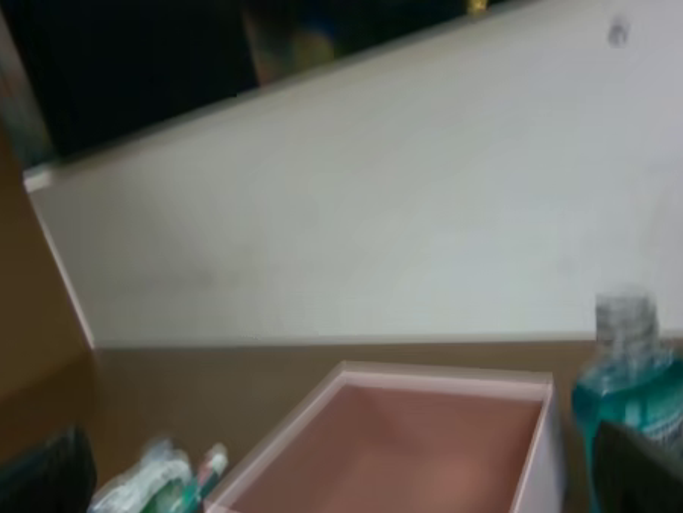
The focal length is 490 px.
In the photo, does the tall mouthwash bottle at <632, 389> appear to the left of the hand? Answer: No.
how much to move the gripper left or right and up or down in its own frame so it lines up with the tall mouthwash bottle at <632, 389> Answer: Right: 17.5 cm, down: 10.9 cm.
